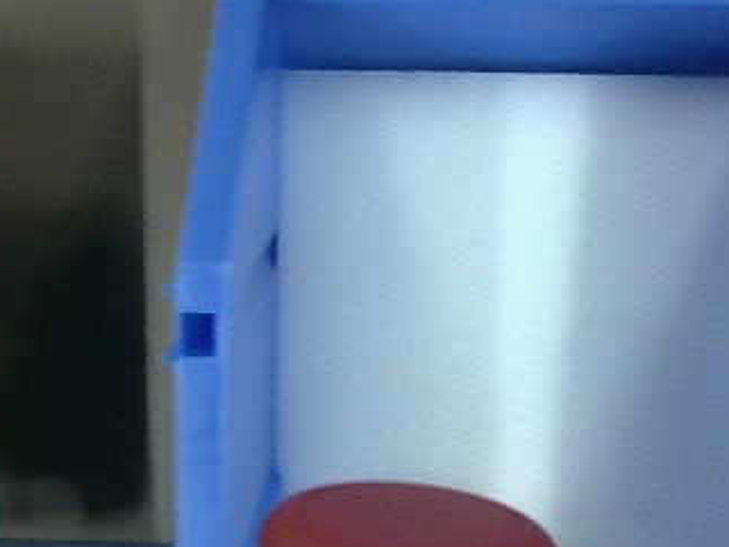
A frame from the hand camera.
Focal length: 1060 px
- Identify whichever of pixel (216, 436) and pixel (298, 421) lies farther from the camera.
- Pixel (298, 421).
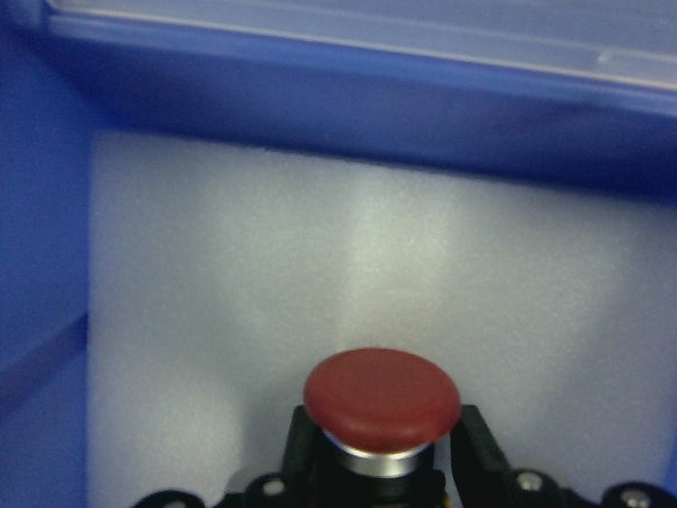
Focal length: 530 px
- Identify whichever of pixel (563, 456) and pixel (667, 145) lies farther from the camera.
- Pixel (563, 456).
